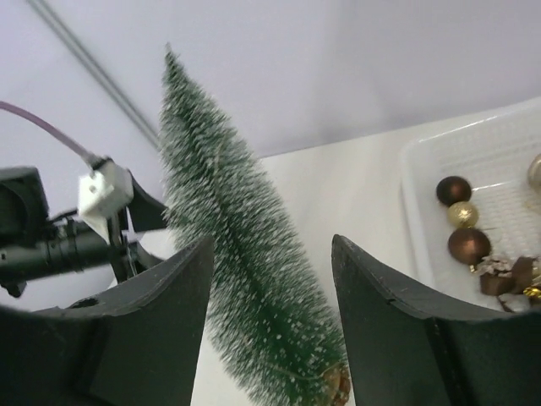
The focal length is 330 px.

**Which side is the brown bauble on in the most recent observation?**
right

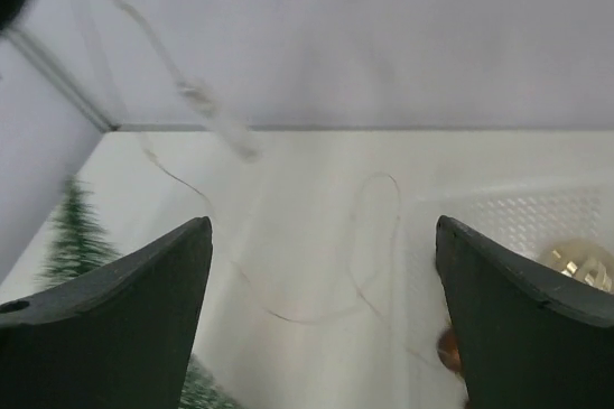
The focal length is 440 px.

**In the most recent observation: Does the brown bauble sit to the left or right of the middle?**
right

